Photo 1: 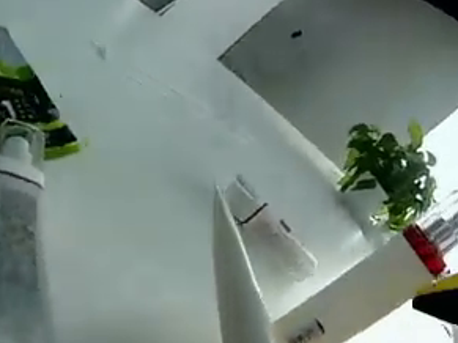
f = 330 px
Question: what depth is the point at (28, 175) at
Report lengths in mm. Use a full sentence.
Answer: Looking through the camera, the point at (28, 175) is about 124 mm away.

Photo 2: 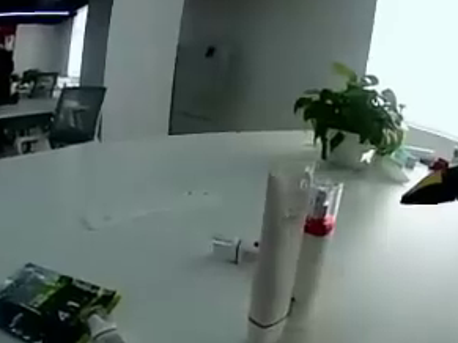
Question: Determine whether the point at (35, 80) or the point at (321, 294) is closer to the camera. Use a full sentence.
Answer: Comparing the point at (35, 80) and the point at (321, 294), the smaller distance from the camera belongs to the point at (321, 294).

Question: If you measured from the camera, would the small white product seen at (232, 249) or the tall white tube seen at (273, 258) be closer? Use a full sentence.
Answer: Comparing how far the small white product seen at (232, 249) and the tall white tube seen at (273, 258) are from the camera, the nearer is the tall white tube.

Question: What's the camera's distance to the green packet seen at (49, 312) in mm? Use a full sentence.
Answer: The camera sees the green packet seen at (49, 312) at a depth of 302 mm.

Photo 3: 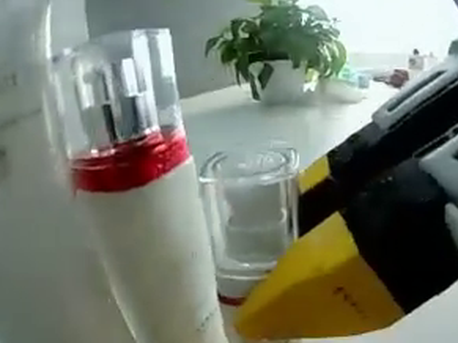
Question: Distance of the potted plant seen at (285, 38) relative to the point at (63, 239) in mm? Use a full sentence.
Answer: The distance separating the point at (63, 239) and the potted plant seen at (285, 38) is roughly 857 mm.

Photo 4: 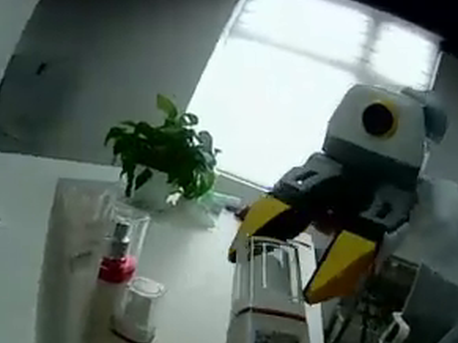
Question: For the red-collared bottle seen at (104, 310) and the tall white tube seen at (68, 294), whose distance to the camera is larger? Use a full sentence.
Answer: Comparing how far the red-collared bottle seen at (104, 310) and the tall white tube seen at (68, 294) are from the camera, the farther is the red-collared bottle.

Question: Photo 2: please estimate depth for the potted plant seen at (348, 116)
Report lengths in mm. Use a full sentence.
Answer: Relative to the camera, the potted plant seen at (348, 116) sits at a depth of 1044 mm.

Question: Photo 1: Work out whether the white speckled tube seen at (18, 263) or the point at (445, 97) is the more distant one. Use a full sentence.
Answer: Out of the white speckled tube seen at (18, 263) and the point at (445, 97), the one further from the camera is the point at (445, 97).

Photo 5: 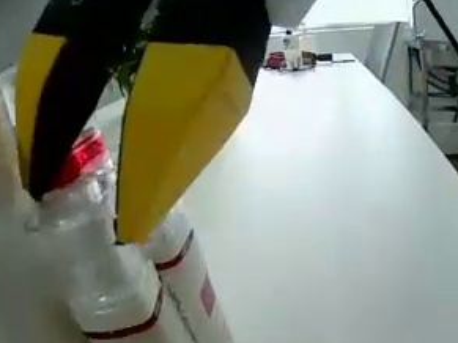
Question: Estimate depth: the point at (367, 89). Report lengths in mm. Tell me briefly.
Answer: The point at (367, 89) sits 702 mm from the camera.

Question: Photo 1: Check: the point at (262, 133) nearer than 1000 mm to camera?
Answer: yes

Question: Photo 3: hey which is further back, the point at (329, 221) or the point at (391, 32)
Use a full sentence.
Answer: As for the point at (329, 221) and the point at (391, 32), the farther away is the point at (391, 32).

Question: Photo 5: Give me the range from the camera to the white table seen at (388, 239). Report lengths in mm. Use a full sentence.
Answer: Measured from the camera, the white table seen at (388, 239) is 219 mm away.

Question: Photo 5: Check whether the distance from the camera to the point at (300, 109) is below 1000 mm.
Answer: yes

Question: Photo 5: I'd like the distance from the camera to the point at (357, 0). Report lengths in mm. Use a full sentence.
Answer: Along the camera's viewing axis, the point at (357, 0) is 1932 mm out.

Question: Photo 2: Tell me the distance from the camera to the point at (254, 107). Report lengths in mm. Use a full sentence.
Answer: The z-distance from the camera to the point at (254, 107) is 3338 mm.

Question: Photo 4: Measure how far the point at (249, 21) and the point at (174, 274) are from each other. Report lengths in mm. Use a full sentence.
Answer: The Euclidean distance from the point at (249, 21) to the point at (174, 274) measures 2602 mm.

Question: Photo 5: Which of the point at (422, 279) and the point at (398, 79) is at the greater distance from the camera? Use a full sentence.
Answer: Of the point at (422, 279) and the point at (398, 79), the one farther from the camera is the point at (398, 79).

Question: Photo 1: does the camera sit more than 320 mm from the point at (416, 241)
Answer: no

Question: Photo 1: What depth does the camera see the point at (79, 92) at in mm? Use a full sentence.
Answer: Seen from the camera, the point at (79, 92) lies at a depth of 263 mm.

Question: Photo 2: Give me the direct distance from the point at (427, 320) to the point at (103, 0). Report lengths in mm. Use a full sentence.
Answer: Measured point to point, the point at (427, 320) and the point at (103, 0) are 3258 mm apart.

